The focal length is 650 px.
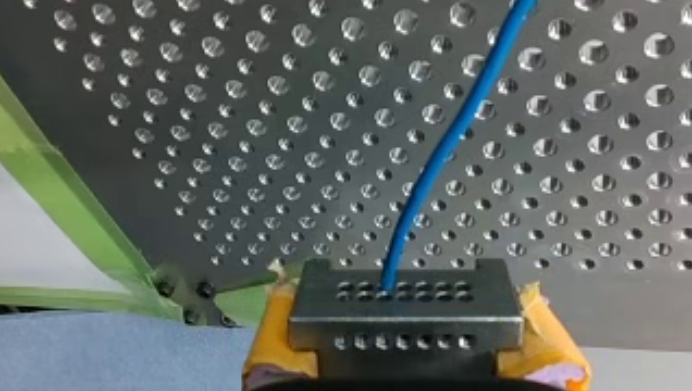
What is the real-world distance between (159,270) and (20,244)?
0.324ft

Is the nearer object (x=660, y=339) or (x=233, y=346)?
(x=660, y=339)

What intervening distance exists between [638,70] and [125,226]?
0.28 m

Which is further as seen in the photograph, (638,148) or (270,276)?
(270,276)

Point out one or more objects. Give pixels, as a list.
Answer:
- blue cable [451,144]

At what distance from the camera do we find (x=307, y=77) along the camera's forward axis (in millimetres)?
260

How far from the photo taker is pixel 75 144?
0.34 metres

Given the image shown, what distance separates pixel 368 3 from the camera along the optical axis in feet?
0.75

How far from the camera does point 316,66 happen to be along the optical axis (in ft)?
0.83

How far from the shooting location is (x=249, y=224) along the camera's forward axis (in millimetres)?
341

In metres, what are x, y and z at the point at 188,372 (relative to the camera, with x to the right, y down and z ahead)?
(-0.120, 0.136, 0.509)

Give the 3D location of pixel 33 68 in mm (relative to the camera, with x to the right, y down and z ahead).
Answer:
(-137, -56, 303)

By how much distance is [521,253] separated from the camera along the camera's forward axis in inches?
11.79

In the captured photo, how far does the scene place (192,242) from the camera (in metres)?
0.37

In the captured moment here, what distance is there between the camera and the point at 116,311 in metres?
0.48

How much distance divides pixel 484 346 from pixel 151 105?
0.747ft

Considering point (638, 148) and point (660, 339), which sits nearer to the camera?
point (638, 148)
